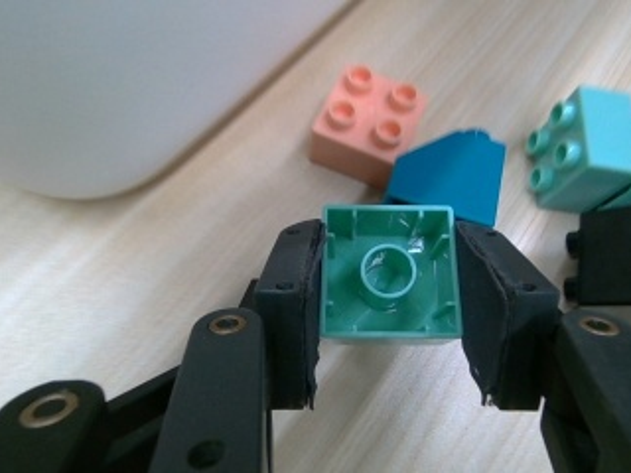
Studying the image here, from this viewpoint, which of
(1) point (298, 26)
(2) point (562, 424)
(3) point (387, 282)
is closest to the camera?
(2) point (562, 424)

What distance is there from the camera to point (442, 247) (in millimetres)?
91

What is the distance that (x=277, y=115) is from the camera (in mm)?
162

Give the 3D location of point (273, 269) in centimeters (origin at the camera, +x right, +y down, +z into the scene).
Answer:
(-0.7, 0.6, 7.9)

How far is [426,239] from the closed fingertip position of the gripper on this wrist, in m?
0.020

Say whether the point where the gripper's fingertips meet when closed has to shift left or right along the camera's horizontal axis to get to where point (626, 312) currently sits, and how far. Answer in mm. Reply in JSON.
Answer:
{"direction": "right", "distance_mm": 66}

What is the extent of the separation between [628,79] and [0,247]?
0.821 ft

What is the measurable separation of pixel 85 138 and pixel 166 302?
0.171 feet

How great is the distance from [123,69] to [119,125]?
1.7 cm

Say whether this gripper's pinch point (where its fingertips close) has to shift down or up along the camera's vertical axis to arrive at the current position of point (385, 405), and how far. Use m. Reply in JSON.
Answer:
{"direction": "down", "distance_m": 0.043}

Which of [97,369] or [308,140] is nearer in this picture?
[97,369]

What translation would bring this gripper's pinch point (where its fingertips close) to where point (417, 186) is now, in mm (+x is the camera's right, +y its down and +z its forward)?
(9, -22, 7)

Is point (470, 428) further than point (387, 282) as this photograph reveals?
Yes

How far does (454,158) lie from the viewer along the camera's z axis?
0.123 metres

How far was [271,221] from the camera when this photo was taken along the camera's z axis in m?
0.146

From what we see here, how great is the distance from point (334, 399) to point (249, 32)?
0.112 metres

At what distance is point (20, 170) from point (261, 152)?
70 mm

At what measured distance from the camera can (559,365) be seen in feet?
0.204

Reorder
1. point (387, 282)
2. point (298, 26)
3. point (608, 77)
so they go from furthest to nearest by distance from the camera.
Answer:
point (608, 77) > point (298, 26) > point (387, 282)

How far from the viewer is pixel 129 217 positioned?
0.145 metres

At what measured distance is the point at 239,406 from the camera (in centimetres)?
5.3

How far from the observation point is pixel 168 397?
2.68 inches

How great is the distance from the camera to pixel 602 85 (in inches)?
6.95

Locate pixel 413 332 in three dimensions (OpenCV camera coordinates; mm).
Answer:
(19, 19, 81)

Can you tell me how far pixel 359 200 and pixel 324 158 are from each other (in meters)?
0.019

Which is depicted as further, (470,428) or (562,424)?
(470,428)

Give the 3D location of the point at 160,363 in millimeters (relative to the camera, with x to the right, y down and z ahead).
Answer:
(-45, 37, 129)
